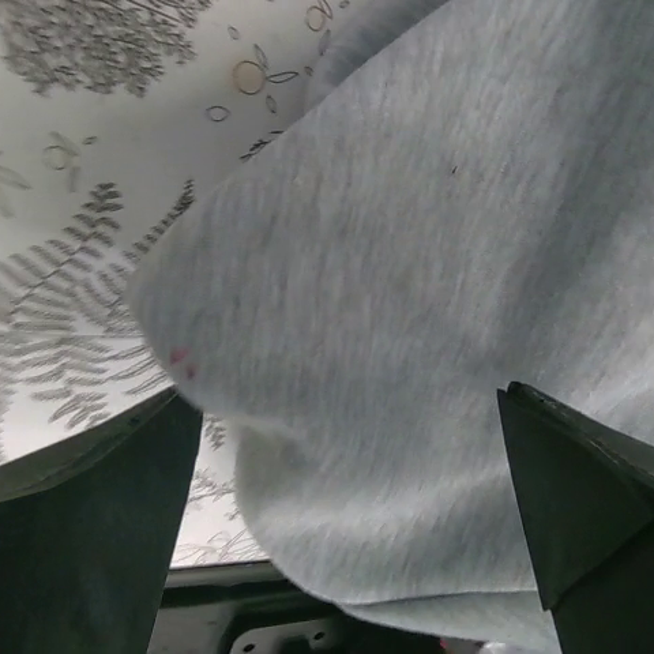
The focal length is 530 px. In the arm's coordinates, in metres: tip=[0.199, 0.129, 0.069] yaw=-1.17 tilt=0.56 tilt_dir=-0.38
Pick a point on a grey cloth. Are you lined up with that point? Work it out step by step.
Grey cloth: at (538, 196)
Where the gripper would land: (349, 396)
Offset right in the picture: about 0.046 m
Offset up in the picture: about 0.054 m
Picture right, in the arm's axes = (cos(yaw), sin(yaw)) = (cos(-1.17), sin(-1.17)) = (0.390, -0.921)
Picture up, in the arm's axes = (-sin(yaw), cos(yaw)) = (0.921, 0.390)
Move = offset right * picture right + offset up * picture up = 0.046 * (0.390, -0.921) + 0.054 * (0.921, 0.390) = (0.068, -0.021) m
Goal = tip + move = (0.199, 0.129) + (0.068, -0.021) = (0.267, 0.108) m
Length of the move = sqrt(0.068^2 + (-0.021)^2) = 0.071 m
Lined up (within 0.02 m)? 0.071 >= 0.02, so no
